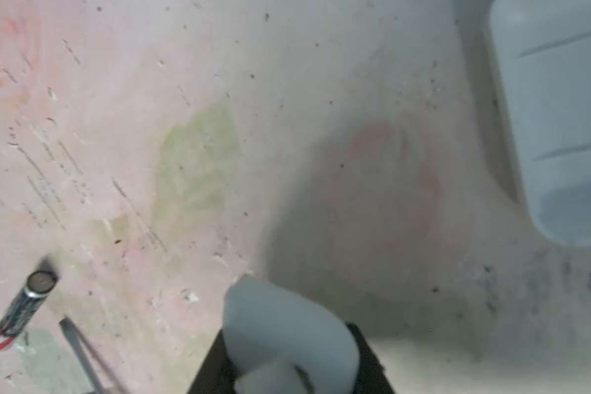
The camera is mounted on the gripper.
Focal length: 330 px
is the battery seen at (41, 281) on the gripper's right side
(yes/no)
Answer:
no
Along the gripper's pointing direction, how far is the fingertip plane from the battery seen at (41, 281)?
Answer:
1.5 in
